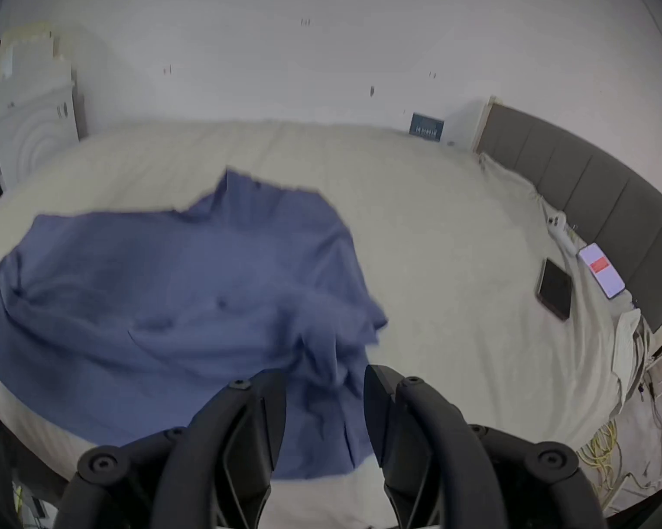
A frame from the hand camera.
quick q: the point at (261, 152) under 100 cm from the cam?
Yes
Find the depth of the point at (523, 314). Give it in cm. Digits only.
28.5
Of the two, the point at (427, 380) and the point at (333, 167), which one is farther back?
point at (333, 167)
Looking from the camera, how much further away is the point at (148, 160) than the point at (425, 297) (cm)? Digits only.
18.1
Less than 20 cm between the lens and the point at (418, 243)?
No
